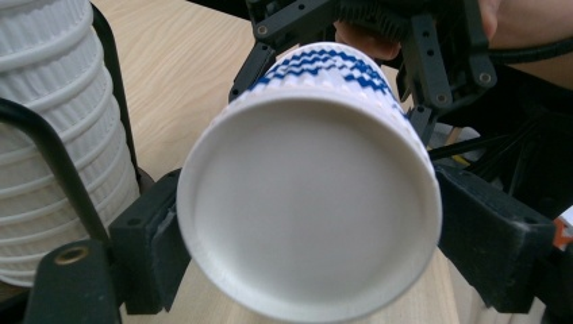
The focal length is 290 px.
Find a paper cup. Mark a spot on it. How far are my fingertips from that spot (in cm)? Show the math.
Where the fingertips would meet: at (312, 181), depth ≈ 11.4 cm
Paper cup: at (308, 207), depth ≈ 6.5 cm
Ahead = object depth − fingertip depth = 6.5 − 11.4 = -4.9 cm
Right of the fingertips ≈ -0.5 cm
Down from the fingertips ≈ 0.2 cm
Distance = √(ahead² + right² + down²) = √((-4.9)² + (-0.5)² + 0.2²) = 4.9 cm
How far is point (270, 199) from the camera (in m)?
0.065
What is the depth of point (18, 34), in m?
0.077
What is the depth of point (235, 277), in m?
0.081
